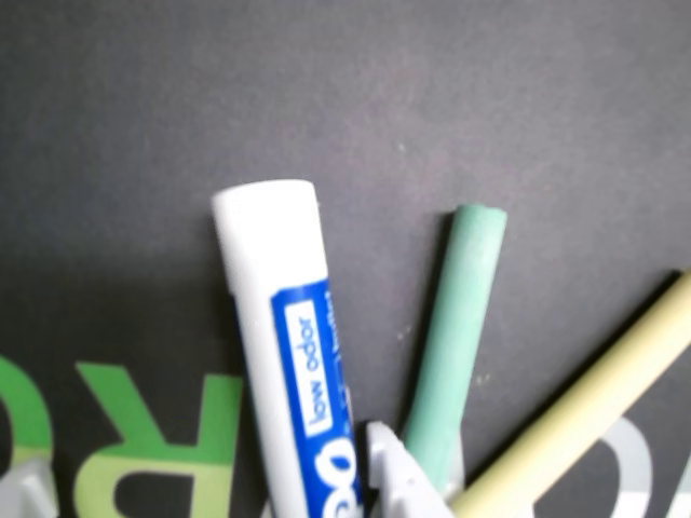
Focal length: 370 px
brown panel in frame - no
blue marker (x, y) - (282, 334)
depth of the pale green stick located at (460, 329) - 7.4 cm
